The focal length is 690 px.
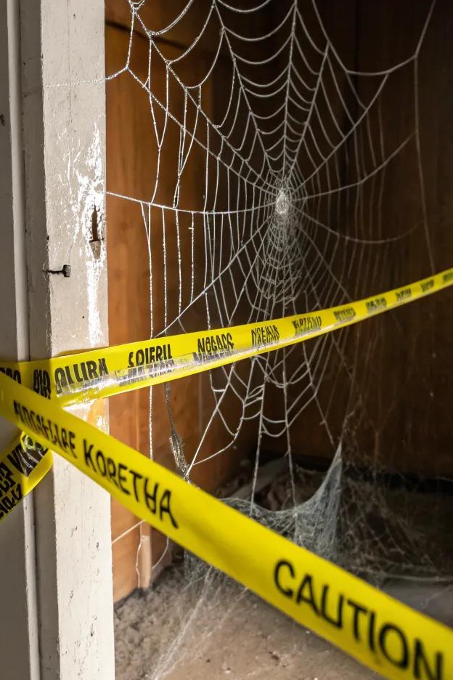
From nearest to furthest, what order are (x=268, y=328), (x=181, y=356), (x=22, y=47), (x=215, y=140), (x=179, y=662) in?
(x=22, y=47) < (x=181, y=356) < (x=268, y=328) < (x=179, y=662) < (x=215, y=140)

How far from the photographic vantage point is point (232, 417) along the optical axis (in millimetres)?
3279

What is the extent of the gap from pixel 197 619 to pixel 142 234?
1.40 metres

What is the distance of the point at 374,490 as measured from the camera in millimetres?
3469

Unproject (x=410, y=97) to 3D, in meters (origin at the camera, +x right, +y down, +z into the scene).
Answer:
(0.88, -1.16, 3.29)

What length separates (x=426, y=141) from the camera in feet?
10.8

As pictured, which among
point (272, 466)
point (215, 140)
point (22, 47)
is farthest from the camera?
point (272, 466)

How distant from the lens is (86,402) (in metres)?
1.05

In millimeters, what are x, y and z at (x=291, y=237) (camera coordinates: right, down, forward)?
(290, -460, 3103)

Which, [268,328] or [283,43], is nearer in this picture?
[268,328]

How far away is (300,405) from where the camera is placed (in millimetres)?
3699

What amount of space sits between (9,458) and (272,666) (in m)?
1.63

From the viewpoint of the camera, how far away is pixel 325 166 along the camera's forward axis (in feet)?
11.1

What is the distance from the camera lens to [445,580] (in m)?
2.77

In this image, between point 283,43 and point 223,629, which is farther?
point 283,43

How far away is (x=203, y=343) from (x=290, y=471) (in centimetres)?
200

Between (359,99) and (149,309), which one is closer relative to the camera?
(149,309)

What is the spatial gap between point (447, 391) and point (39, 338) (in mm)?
2763

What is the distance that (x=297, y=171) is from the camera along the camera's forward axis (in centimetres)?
332

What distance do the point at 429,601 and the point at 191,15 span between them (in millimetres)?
2359

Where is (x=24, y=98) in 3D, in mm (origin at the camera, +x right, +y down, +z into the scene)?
(-284, -339, 944)

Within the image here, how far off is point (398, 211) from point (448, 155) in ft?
1.12

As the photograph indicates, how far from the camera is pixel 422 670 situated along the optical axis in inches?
23.3
